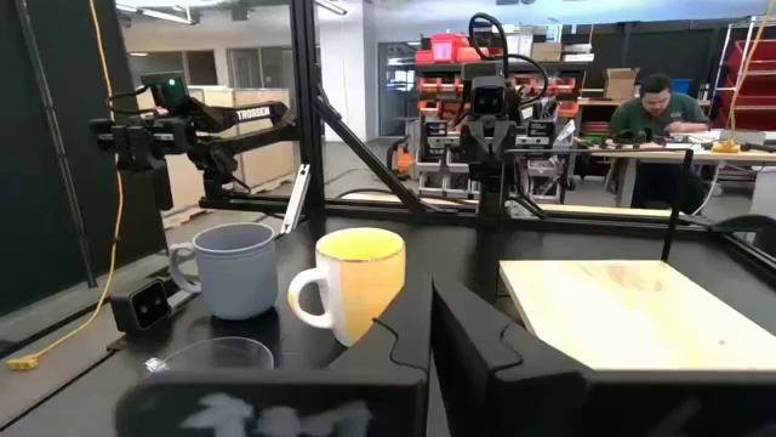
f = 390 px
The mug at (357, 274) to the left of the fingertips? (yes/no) Yes.
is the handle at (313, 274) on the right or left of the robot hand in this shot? Left.
